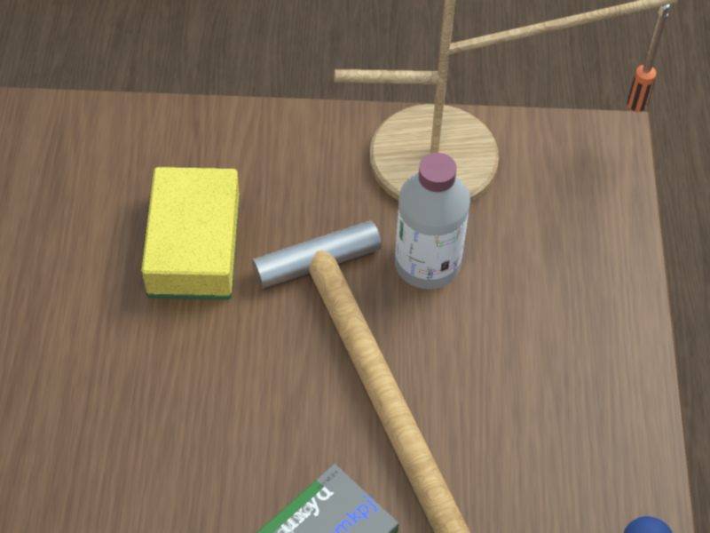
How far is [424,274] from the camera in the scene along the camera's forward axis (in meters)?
1.156

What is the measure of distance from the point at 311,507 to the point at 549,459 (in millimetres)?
199

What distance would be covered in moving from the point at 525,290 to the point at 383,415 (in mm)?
184

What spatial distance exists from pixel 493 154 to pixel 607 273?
0.154 m

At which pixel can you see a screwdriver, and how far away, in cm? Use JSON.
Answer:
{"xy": [646, 71], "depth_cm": 117.4}

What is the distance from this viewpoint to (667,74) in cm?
253.2

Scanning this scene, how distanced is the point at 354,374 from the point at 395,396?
0.053m

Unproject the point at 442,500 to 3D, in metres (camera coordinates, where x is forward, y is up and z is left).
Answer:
(1.036, -0.178, -0.067)

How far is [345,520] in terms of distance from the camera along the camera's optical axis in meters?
1.021

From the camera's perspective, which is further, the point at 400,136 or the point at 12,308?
the point at 400,136

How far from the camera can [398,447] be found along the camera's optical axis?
1.066m

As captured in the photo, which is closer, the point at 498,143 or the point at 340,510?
the point at 340,510

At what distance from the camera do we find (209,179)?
118.5 cm

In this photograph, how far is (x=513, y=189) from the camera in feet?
4.055

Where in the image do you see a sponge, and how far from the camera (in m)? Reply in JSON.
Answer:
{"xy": [191, 234], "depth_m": 1.152}

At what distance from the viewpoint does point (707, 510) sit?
2040 mm

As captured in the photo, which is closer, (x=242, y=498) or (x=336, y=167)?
(x=242, y=498)

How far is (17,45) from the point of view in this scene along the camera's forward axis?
2.545 m

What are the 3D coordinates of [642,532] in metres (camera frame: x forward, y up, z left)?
(1.010, -0.198, -0.214)
